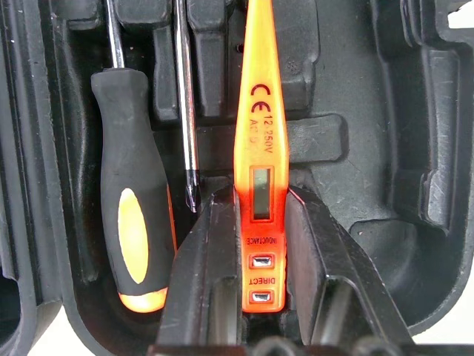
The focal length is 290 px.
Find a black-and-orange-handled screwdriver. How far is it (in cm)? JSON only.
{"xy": [133, 215], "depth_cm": 9.6}
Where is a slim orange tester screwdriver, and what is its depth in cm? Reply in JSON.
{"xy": [258, 148], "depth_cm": 8.8}
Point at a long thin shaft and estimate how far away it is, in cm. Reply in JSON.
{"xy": [186, 96], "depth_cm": 9.8}
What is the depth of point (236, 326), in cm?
6.0
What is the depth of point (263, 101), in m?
0.086
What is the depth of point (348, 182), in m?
0.118
